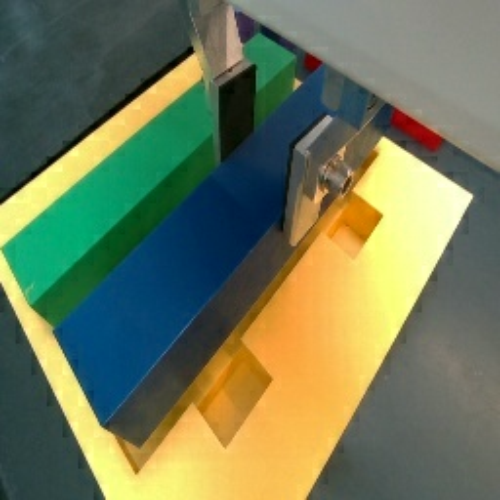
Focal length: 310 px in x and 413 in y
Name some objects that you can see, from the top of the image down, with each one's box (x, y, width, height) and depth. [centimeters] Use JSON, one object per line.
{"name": "green rectangular block", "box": [4, 35, 291, 291], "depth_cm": 15.3}
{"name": "red block", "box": [305, 53, 17, 19], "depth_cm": 33.3}
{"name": "red block", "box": [393, 109, 50, 41], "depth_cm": 27.6}

